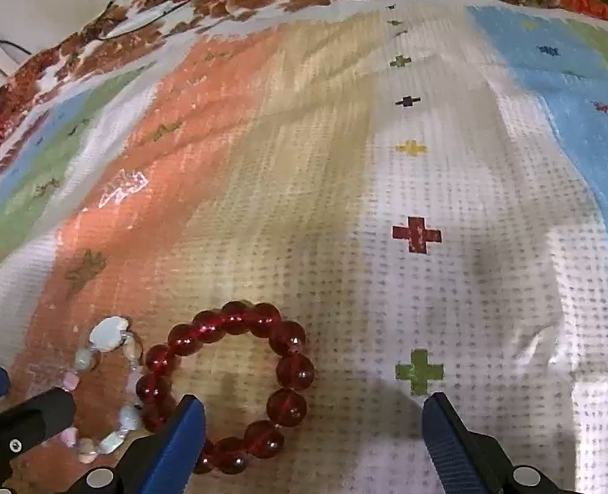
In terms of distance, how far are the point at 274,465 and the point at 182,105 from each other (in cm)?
29.3

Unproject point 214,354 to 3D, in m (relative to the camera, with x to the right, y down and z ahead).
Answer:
(-0.037, 0.042, 0.146)

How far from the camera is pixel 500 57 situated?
249mm

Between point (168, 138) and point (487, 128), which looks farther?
point (168, 138)

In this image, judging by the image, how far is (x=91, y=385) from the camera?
15.3cm

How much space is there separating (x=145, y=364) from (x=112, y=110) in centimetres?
30.9

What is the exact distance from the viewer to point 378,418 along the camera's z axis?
0.367 ft

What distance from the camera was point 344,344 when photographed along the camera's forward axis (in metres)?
0.131

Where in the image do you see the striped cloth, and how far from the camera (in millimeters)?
(507,214), 147 millimeters

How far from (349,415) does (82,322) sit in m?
0.154

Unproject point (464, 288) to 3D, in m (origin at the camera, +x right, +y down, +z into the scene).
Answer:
(0.059, 0.014, 0.131)

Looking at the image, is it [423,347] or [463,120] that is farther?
[463,120]

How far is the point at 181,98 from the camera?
315 mm

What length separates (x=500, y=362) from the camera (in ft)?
0.362

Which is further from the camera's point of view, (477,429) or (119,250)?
(119,250)

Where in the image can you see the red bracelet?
(226, 387)

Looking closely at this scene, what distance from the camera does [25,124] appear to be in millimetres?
519

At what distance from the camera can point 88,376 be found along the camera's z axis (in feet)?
0.515

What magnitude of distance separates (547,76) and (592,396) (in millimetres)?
237
